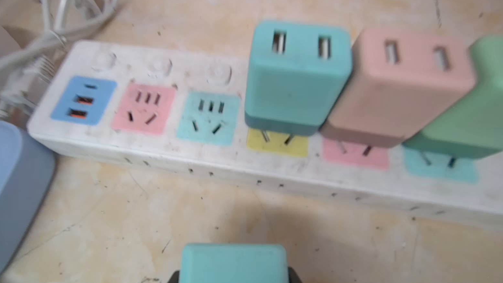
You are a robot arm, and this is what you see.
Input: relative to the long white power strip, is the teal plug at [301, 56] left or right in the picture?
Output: Left.
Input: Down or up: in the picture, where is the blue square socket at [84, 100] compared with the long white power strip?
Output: Up.
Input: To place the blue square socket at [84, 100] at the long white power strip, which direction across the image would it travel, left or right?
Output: Right.
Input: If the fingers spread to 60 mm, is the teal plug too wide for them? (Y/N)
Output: N.
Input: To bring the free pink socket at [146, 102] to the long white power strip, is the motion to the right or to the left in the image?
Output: Right.
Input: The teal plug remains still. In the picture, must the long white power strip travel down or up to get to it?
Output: Up.
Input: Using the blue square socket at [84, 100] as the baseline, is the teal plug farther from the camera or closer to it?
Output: Closer.
